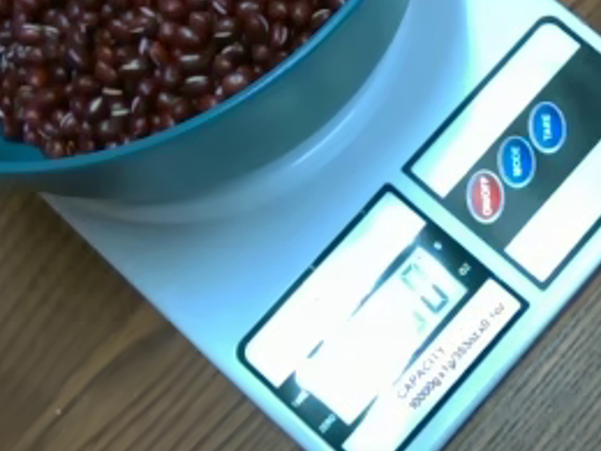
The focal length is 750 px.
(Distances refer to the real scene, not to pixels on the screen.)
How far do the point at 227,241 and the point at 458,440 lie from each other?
92mm

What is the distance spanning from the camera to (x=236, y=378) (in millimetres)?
221

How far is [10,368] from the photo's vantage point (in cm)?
26.3

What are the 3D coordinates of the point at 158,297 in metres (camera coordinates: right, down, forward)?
(-0.041, 0.022, 0.235)

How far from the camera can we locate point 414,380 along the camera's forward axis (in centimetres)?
21.0

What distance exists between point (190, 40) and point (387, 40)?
54 millimetres

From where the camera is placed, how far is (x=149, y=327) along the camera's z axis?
255mm

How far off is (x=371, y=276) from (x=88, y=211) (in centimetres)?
9.2

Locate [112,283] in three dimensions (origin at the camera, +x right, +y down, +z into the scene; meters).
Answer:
(-0.061, 0.020, 0.263)

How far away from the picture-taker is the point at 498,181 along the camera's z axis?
220 millimetres

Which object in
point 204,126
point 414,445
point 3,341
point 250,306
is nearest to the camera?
point 204,126

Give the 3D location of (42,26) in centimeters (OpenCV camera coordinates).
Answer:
(-7.1, -5.5, 23.4)

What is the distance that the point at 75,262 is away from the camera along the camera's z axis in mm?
270

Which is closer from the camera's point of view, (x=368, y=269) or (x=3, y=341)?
(x=368, y=269)

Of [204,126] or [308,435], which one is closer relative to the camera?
[204,126]

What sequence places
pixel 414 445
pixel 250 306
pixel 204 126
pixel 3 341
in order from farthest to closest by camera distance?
pixel 3 341 → pixel 250 306 → pixel 414 445 → pixel 204 126

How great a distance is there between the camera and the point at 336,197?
9.00 inches

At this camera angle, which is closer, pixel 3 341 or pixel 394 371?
pixel 394 371

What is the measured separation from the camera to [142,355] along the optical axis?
25.2cm

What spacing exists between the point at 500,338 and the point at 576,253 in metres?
0.034

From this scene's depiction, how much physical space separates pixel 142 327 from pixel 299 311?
6.1 centimetres

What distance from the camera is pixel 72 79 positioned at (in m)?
0.228

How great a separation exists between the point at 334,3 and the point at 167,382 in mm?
127
